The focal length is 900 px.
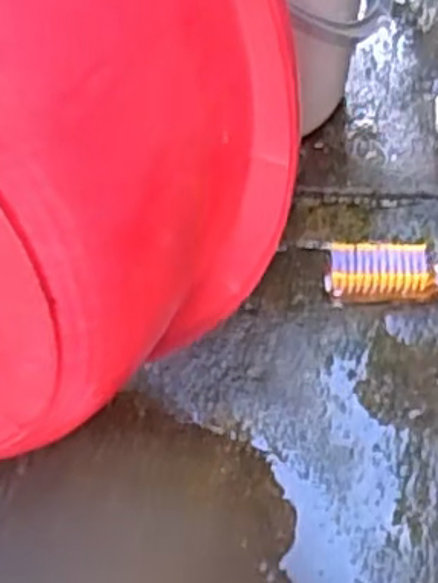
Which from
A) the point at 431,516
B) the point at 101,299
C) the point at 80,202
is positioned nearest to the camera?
the point at 80,202

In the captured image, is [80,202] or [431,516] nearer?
[80,202]

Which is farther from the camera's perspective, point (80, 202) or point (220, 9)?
point (220, 9)

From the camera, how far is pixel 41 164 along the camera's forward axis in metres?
0.424

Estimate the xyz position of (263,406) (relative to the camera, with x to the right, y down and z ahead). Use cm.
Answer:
(4.0, 10.4, 80.4)

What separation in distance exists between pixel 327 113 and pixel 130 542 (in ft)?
1.673

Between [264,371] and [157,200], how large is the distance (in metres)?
0.365

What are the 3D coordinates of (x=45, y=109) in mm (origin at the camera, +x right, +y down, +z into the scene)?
(-76, -80, 412)

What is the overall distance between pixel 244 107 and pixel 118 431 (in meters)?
0.354

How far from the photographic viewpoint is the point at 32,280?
18.62 inches

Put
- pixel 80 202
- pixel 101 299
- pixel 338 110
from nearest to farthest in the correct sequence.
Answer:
1. pixel 80 202
2. pixel 101 299
3. pixel 338 110

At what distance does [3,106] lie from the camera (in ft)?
1.319

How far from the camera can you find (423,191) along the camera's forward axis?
91.4cm

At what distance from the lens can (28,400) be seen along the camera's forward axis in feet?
1.876

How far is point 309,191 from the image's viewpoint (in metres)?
0.925

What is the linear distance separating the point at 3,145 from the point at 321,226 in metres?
0.541

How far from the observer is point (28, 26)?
39.6 cm

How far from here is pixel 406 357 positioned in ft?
2.691

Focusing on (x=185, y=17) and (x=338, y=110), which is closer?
(x=185, y=17)

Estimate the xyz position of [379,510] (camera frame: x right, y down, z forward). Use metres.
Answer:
(0.135, 0.184, 0.737)

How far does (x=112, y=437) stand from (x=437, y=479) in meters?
0.286

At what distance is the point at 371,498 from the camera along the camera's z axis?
0.744 metres

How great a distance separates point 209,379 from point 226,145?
0.324 metres
